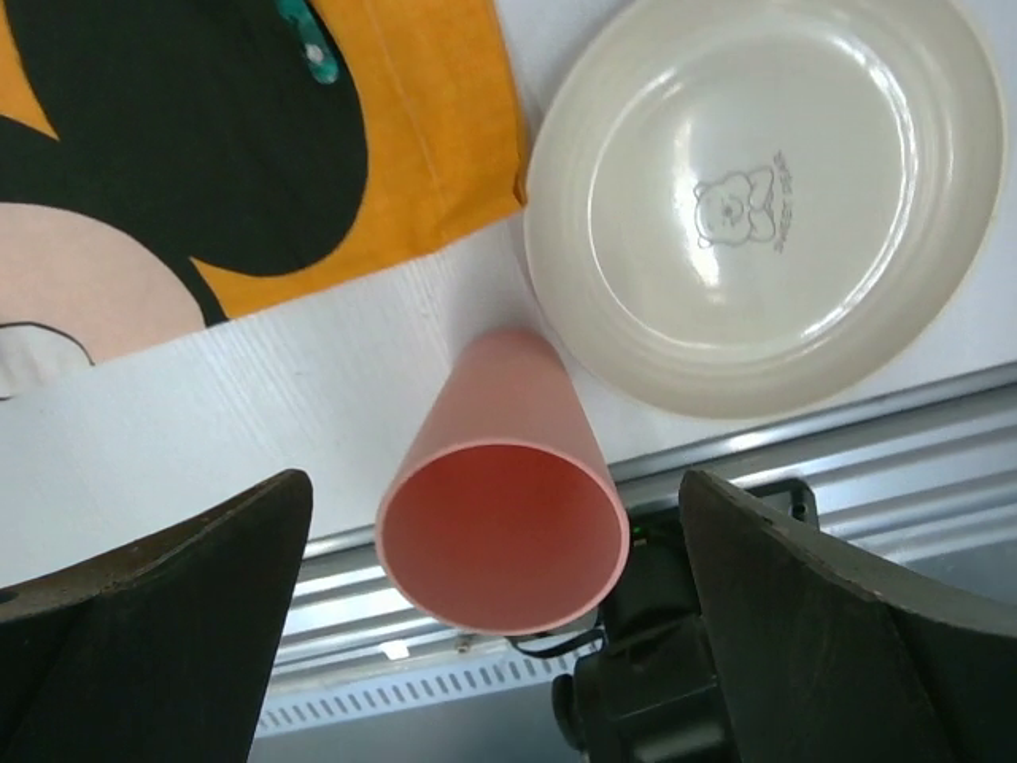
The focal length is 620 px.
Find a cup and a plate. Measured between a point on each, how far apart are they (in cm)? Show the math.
Cup: pixel (502, 525), depth ≈ 26.2 cm
Plate: pixel (765, 182), depth ≈ 27.4 cm
Gap across the image ≈ 18.9 cm
Depth gap = 27.4 − 26.2 = 1.2 cm
Total distance = √(gap across the image² + depth gap²) = √(18.9² + 1.2²) = 18.9 cm
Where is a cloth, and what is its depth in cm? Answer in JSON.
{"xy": [213, 162], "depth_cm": 27.4}
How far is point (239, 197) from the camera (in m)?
0.281
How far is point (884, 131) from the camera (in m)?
0.264
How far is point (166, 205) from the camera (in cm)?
28.3
